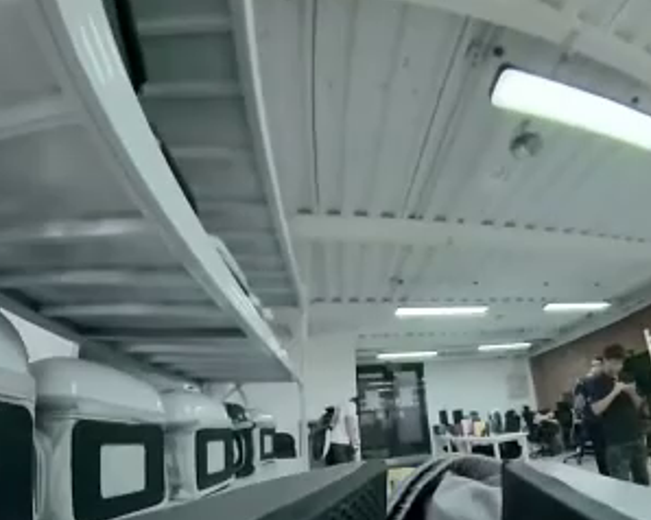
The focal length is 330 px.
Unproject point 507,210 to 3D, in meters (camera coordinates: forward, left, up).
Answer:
(2.653, -1.600, 0.488)

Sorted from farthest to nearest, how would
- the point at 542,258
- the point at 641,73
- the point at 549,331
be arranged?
1. the point at 549,331
2. the point at 542,258
3. the point at 641,73

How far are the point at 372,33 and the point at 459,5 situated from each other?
502 millimetres

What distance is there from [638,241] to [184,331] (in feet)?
14.522

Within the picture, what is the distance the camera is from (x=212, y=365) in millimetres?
1321

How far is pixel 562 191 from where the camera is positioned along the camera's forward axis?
2299mm

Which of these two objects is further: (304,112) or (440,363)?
(440,363)

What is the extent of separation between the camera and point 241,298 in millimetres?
704

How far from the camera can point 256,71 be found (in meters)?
0.712

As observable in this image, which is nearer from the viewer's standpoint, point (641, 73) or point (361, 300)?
point (641, 73)

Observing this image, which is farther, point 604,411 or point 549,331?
point 549,331

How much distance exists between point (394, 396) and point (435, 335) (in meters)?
1.159

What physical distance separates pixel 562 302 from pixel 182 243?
15.773 feet

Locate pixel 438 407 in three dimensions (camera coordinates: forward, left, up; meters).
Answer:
(4.266, -1.535, -2.147)

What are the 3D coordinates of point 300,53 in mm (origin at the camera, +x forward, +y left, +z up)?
(1686, 183, 1081)

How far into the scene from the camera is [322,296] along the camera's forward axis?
4.596 meters

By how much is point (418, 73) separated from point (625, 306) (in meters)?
4.504

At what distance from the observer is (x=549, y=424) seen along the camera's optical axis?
333.6 cm

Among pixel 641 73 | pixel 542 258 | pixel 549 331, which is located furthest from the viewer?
pixel 549 331

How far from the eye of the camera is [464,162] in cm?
223.2

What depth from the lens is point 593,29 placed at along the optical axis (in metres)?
1.122

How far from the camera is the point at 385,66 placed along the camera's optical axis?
1.695 meters

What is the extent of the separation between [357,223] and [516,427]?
354.6 centimetres
